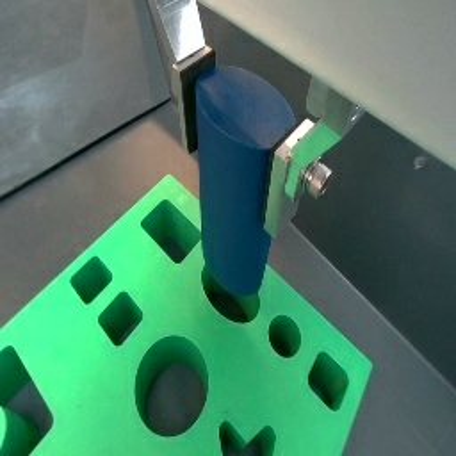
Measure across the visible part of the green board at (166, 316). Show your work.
Actual size ≈ 24.3 cm
Edges: (16, 316), (321, 316)
Size in pixels = 321 − 16 = 305 px
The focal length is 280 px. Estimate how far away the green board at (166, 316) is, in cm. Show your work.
Depth = focal length × actual size ÷ size in pixels = 280 × 24.3 ÷ 305 = 22.3 cm
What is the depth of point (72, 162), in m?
0.360
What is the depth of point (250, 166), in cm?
12.6
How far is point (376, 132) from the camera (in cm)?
25.3
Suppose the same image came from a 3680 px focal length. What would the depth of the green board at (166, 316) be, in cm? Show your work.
Depth = focal length × actual size ÷ size in pixels = 3680 × 24.3 ÷ 305 = 293.2 cm
